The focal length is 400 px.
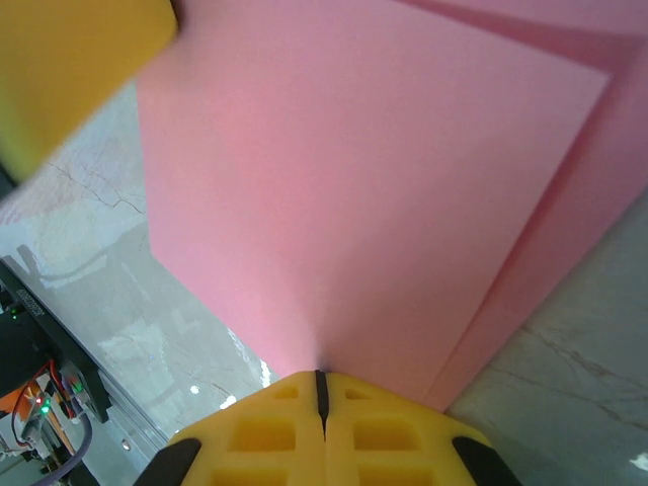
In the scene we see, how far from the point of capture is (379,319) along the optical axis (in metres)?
0.074

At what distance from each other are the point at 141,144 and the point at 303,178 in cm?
5.7

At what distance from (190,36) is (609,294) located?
0.079 meters

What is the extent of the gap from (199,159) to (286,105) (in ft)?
0.103

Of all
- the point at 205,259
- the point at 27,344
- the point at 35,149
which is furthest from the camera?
the point at 27,344

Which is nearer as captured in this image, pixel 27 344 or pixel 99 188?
pixel 99 188

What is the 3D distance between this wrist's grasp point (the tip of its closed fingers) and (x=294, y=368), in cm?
1.2

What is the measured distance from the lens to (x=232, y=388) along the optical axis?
0.438 ft

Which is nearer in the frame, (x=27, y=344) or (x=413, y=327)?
(x=413, y=327)

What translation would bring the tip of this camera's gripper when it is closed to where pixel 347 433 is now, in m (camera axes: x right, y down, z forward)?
(0.003, -0.004, -0.029)

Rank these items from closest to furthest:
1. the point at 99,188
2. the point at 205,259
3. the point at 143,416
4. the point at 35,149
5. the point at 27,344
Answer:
the point at 35,149
the point at 205,259
the point at 99,188
the point at 143,416
the point at 27,344

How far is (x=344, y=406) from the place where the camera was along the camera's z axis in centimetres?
7.2

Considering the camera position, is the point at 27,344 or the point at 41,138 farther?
the point at 27,344

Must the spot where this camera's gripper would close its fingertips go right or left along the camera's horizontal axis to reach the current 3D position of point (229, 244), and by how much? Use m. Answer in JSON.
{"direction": "left", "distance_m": 0.023}

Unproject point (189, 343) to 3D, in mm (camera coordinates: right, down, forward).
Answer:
(-46, 36, 142)

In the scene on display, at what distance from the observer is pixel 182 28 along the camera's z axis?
0.247 feet

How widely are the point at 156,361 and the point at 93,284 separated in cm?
5.2

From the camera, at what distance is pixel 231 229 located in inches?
3.69

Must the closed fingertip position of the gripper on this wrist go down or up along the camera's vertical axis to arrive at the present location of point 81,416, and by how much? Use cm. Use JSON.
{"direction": "down", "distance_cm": 12.2}

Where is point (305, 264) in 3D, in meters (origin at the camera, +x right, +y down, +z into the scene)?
(-0.003, 0.004, 0.081)

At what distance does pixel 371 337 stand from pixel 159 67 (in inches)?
2.84

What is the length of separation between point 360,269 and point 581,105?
41 millimetres

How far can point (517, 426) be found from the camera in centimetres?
6.3

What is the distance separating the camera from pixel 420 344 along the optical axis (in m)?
0.070

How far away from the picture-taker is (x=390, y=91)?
54mm

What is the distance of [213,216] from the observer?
96 millimetres

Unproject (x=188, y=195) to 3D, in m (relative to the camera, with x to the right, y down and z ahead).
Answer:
(-0.033, -0.012, 0.100)
